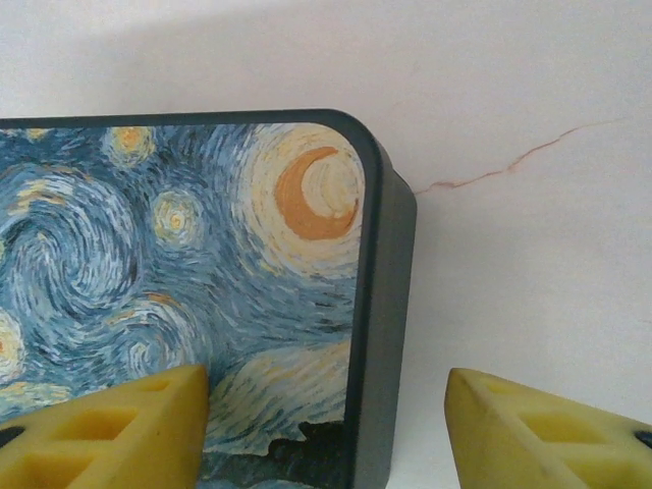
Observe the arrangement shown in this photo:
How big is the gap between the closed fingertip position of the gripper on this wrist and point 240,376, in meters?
0.021

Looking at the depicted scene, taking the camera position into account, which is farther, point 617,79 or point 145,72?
point 145,72

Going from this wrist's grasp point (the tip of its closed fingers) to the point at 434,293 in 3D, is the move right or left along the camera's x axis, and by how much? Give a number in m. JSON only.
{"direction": "right", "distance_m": 0.040}

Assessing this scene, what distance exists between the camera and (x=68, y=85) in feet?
0.715

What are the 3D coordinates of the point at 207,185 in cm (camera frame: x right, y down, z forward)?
(-2.8, -1.4, 9.8)

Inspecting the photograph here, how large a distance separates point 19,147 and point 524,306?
0.168 m

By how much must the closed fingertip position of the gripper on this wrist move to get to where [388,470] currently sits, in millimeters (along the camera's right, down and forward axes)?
(22, 46, 46)

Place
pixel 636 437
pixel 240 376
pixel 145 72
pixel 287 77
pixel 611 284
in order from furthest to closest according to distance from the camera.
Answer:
1. pixel 145 72
2. pixel 287 77
3. pixel 611 284
4. pixel 240 376
5. pixel 636 437

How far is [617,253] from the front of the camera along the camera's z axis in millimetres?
128

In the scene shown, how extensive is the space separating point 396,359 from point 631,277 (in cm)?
7.9

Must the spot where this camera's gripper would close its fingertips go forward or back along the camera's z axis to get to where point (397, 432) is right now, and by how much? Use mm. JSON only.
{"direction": "forward", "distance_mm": 57}

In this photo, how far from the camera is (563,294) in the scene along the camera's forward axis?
133 millimetres

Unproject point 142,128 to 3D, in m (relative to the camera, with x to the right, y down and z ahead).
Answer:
(-0.047, -0.030, 0.103)

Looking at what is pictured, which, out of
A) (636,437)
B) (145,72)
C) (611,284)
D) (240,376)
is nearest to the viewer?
(636,437)

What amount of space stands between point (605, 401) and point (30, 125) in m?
0.197

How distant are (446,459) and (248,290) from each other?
10.5 centimetres

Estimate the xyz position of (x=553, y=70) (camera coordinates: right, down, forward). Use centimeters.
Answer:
(7.9, -5.9, 13.6)

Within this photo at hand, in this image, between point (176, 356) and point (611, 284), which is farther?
point (611, 284)

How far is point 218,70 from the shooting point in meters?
0.184

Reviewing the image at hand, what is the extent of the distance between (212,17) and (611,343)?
20.9 cm

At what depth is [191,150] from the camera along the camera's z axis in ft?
0.323

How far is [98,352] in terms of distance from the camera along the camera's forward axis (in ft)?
0.351

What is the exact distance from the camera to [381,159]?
86 mm

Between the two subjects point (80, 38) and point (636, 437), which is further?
point (80, 38)

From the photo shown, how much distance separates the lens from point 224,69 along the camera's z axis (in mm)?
183

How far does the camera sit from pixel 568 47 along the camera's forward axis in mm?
135
